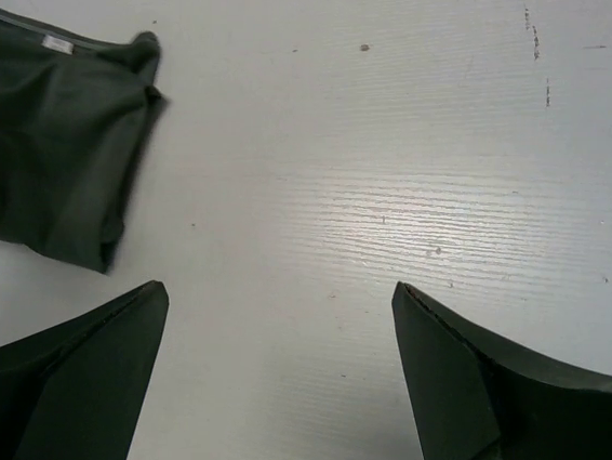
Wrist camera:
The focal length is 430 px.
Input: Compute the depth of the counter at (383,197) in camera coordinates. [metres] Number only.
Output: 0.289
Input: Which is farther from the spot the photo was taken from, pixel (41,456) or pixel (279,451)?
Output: pixel (279,451)
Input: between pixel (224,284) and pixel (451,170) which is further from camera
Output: pixel (224,284)
